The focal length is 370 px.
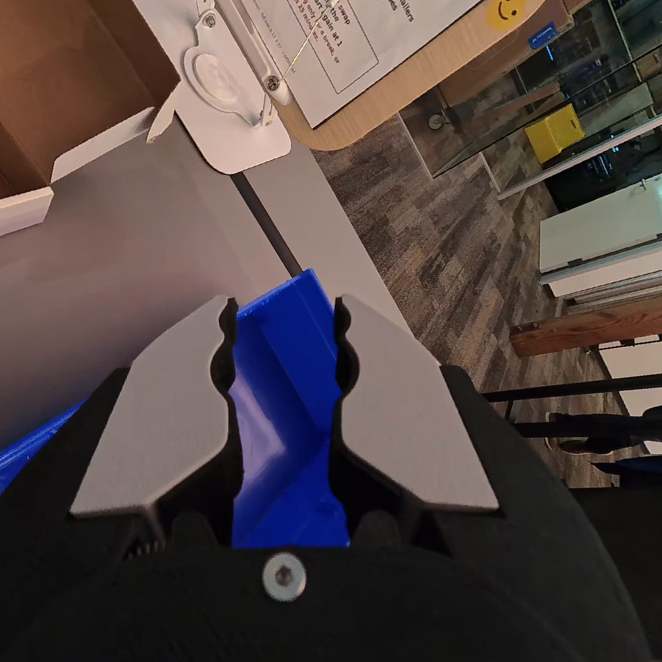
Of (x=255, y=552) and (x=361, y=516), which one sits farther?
(x=361, y=516)

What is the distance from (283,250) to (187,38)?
284mm

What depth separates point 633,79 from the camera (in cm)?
429.1

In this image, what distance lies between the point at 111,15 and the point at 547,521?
1.190 ft

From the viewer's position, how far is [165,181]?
36.9 cm

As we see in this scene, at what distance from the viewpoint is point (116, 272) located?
0.32 metres

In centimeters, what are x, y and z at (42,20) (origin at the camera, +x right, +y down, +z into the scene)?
(-20.6, -22.2, 23.3)

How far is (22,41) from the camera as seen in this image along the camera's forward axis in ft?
0.75

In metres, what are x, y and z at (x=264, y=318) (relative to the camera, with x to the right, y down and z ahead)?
(-0.077, -0.015, 0.408)

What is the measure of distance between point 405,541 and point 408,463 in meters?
0.01

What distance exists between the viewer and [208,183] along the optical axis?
1.339ft

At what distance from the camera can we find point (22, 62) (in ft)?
0.75

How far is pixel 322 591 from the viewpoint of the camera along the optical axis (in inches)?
1.96

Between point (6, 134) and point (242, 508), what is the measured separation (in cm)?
36.6

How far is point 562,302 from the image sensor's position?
4261 millimetres

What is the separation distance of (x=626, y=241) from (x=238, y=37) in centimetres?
422.8

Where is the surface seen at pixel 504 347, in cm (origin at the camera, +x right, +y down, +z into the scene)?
(122.8, 11.0, 282.4)

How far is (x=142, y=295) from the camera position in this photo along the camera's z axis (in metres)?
0.33

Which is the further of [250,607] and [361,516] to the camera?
[361,516]
